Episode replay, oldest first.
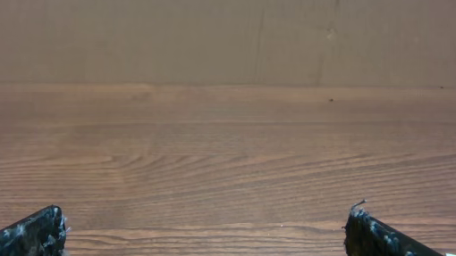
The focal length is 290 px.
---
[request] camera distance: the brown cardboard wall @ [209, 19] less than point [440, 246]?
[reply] nope
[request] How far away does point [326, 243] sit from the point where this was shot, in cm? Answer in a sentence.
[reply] Point [326, 243] lies at roughly 30.0 cm from the camera.
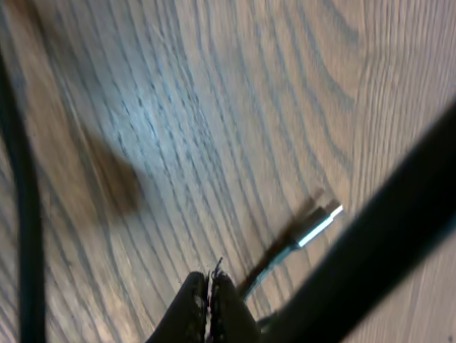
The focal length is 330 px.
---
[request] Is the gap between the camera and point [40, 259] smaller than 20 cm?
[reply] yep
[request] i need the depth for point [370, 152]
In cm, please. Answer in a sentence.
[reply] The depth of point [370, 152] is 18.2 cm.
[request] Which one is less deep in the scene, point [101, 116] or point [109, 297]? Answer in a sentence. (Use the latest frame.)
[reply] In the comparison between point [101, 116] and point [109, 297], the closer to the camera is point [101, 116].
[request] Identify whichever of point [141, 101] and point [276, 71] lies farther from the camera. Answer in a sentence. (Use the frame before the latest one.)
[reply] Of point [141, 101] and point [276, 71], the camera is farther from point [276, 71].
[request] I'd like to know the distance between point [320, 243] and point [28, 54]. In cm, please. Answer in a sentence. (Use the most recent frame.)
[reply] Between point [320, 243] and point [28, 54], the distance is 16.4 cm.
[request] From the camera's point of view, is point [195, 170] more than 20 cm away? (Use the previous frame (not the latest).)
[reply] yep
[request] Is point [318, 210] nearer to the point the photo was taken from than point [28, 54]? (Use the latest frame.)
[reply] nope
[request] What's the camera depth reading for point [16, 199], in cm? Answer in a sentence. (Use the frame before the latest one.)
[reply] The image puts point [16, 199] at a depth of 30.7 cm.
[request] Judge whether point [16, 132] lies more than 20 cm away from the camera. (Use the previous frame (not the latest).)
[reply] yep
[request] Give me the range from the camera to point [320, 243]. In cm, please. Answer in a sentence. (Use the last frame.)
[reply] Point [320, 243] is at a depth of 18.9 cm.
